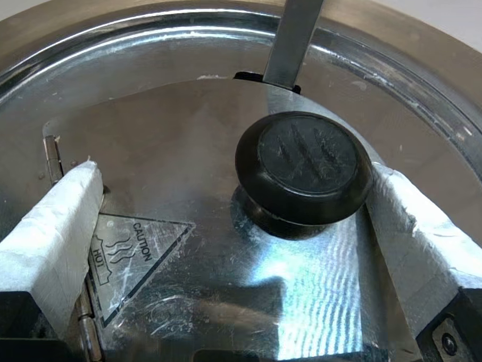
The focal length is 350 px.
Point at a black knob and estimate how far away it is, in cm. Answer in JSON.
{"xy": [304, 165], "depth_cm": 10.6}
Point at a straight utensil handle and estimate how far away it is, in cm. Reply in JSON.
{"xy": [292, 42], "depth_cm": 13.8}
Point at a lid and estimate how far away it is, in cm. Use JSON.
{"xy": [190, 139], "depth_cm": 13.6}
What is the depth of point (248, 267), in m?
0.11
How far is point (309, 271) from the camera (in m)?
0.11
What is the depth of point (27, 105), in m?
0.15
